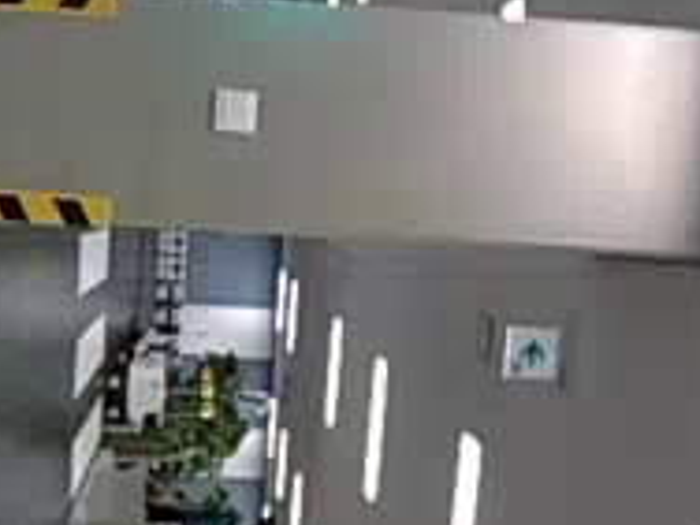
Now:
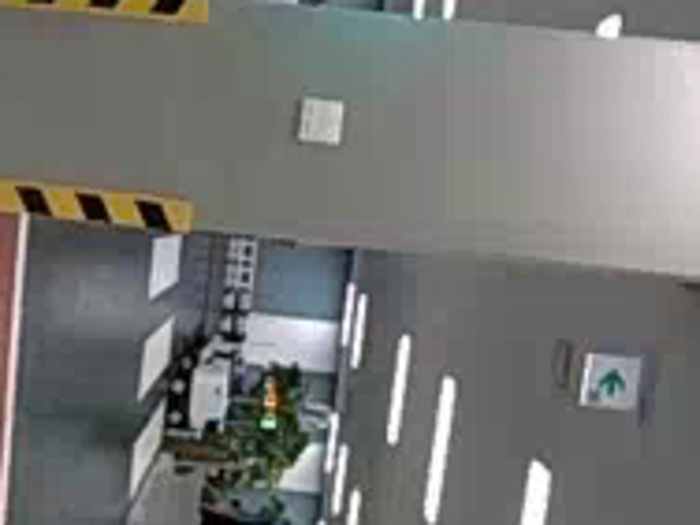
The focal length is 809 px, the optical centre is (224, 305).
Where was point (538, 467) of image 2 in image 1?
[468, 441]
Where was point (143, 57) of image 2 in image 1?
[53, 53]
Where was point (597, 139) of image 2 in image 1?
[503, 119]
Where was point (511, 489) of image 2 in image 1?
[445, 463]
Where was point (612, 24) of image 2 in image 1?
[516, 6]
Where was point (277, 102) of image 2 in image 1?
[191, 95]
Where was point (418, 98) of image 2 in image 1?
[330, 85]
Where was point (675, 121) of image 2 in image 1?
[576, 99]
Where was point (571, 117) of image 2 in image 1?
[478, 99]
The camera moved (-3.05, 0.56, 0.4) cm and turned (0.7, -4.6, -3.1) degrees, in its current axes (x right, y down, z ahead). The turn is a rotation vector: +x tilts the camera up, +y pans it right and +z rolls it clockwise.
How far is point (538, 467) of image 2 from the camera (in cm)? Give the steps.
Match in image 1: (468, 441)
Lens distortion: small
Without the rotation = (468, 441) rotated by (-0.7, 4.6, 3.1) degrees = (533, 470)
Shift in x = 533 - 538 = -5 px, too small to triangulate
Estimated depth ~ 454.3 cm
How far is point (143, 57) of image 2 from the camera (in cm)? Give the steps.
Match in image 1: (53, 53)
Lens distortion: small
Without the rotation = (53, 53) rotated by (-0.7, 4.6, 3.1) degrees = (134, 60)
Shift in x = 134 - 143 = -9 px, too small to triangulate
Estimated depth ~ 243.9 cm
